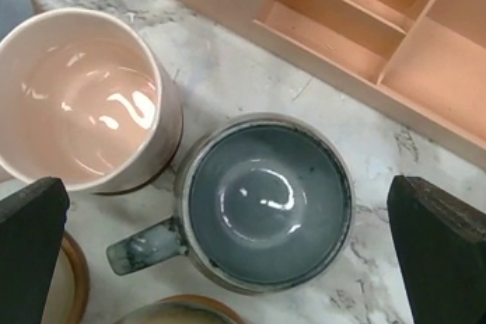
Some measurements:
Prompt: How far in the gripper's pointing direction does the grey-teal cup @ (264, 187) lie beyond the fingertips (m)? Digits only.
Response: 0.101

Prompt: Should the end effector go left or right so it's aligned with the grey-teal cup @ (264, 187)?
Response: right

